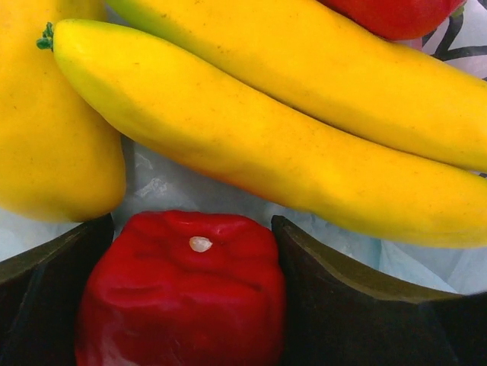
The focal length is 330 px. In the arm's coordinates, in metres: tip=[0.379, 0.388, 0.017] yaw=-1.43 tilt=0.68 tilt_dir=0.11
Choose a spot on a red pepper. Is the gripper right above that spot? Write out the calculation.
Red pepper: at (183, 300)
Going straight down, the gripper lands at: (188, 223)
Gap right in the picture ≈ -0.001 m
Gap up in the picture ≈ -0.004 m
Picture right, in the arm's axes = (cos(yaw), sin(yaw)) = (cos(-1.43), sin(-1.43)) = (0.140, -0.990)
Picture up, in the arm's axes = (-sin(yaw), cos(yaw)) = (0.990, 0.140)
Move = gap right × picture right + gap up × picture up = -0.001 × (0.140, -0.990) + (-0.004) × (0.990, 0.140) = (-0.004, 0.000) m
Goal = tip + move = (0.379, 0.388) + (-0.004, 0.000) = (0.375, 0.388) m
Distance to move = √((-0.004)² + 0.000²) = 0.004 m
Lined up (within 0.02 m)? 0.004 < 0.02, so yes
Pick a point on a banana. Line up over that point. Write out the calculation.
Banana: at (396, 196)
Going straight down, the gripper lands at: (188, 223)
Gap right in the picture ≈ 0.072 m
Gap up in the picture ≈ 0.020 m
Picture right, in the arm's axes = (cos(yaw), sin(yaw)) = (cos(-1.43), sin(-1.43)) = (0.140, -0.990)
Picture up, in the arm's axes = (-sin(yaw), cos(yaw)) = (0.990, 0.140)
Move = gap right × picture right + gap up × picture up = 0.072 × (0.140, -0.990) + 0.020 × (0.990, 0.140) = (0.030, -0.068) m
Goal = tip + move = (0.379, 0.388) + (0.030, -0.068) = (0.409, 0.320) m
Distance to move = √(0.030² + (-0.068)²) = 0.074 m
Lined up before the move (within 0.02 m)? 0.074 ≥ 0.02, so no
